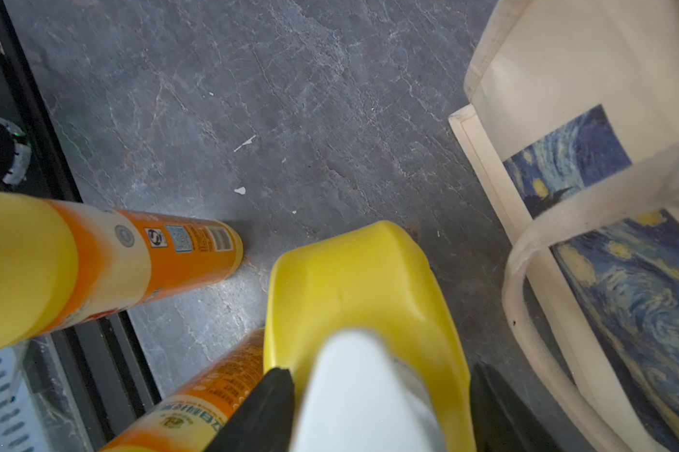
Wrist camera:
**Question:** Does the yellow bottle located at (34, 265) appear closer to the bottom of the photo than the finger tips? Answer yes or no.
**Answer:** No.

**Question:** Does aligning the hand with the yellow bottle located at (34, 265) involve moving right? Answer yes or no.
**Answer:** No

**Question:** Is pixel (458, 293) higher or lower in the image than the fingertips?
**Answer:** Pixel (458, 293) is higher in the image.

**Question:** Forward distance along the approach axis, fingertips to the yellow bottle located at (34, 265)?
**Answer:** It's 2.9 cm.

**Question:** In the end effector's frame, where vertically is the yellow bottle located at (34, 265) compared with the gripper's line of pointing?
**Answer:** Roughly 1.6 cm up.

